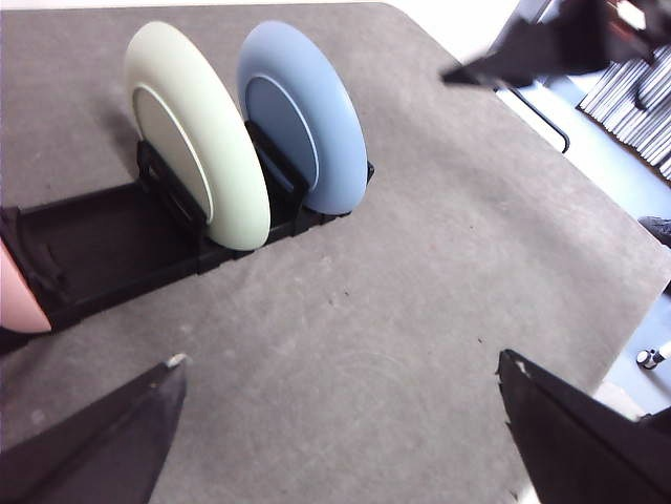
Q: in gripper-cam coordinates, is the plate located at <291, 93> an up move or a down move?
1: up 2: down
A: 1
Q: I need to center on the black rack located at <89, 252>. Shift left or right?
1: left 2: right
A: 1
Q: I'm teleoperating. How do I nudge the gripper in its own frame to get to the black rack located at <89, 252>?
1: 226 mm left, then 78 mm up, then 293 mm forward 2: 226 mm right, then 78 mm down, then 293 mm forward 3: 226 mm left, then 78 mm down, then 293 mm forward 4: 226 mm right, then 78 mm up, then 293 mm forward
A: 3
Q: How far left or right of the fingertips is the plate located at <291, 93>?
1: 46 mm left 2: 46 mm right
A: 1
